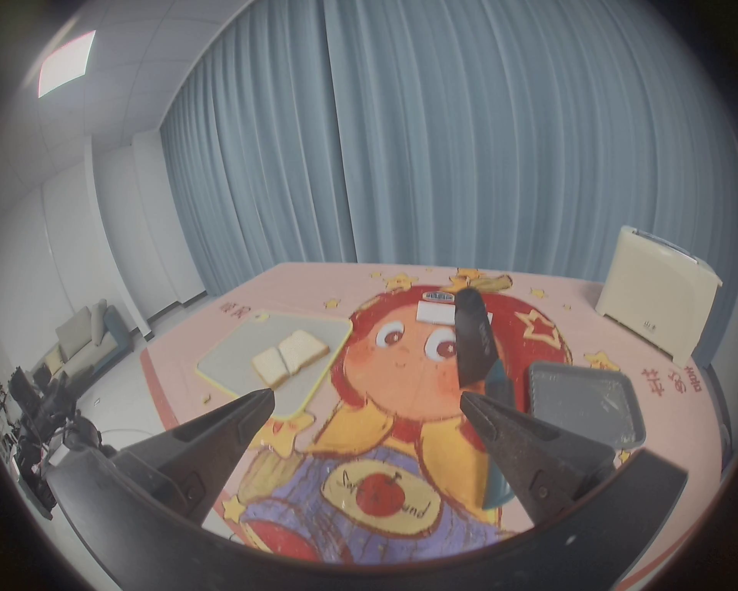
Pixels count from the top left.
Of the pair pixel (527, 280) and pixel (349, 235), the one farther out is pixel (349, 235).
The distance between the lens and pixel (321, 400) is 21.7 centimeters.
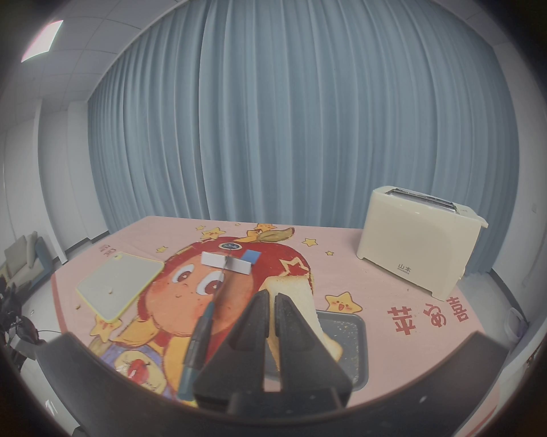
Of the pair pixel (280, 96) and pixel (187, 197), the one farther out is pixel (187, 197).
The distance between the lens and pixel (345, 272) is 27.5 centimeters.
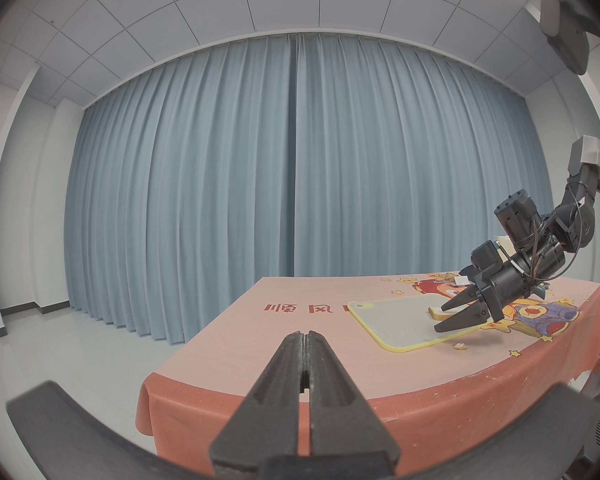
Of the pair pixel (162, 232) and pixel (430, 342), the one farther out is pixel (162, 232).
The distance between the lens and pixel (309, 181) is 119.2 centimeters.
